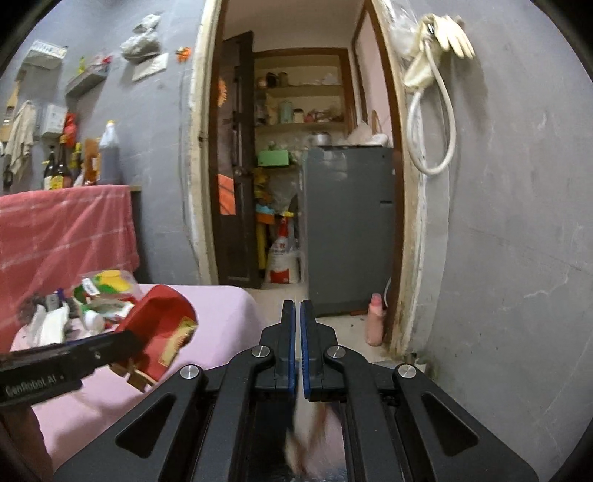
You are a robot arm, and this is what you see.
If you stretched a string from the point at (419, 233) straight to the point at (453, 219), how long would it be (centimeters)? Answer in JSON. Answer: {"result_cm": 12.7}
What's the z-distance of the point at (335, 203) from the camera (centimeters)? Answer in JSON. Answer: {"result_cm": 102.6}
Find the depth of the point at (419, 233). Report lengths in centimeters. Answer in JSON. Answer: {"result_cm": 65.9}
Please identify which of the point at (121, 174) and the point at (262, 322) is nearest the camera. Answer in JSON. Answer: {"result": "point at (262, 322)"}
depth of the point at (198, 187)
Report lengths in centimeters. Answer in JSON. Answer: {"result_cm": 66.8}
